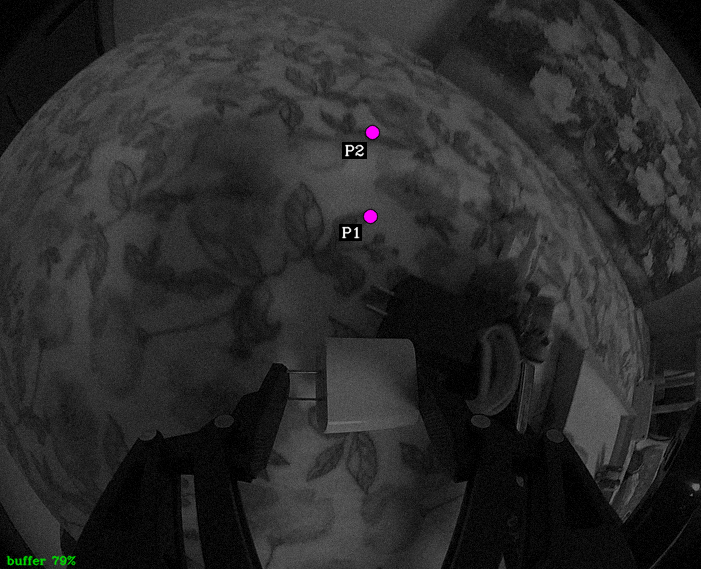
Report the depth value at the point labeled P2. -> Around 7.8 in.
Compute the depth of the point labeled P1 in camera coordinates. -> Around 7.0 in.
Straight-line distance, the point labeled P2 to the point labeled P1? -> Around 3.5 in.
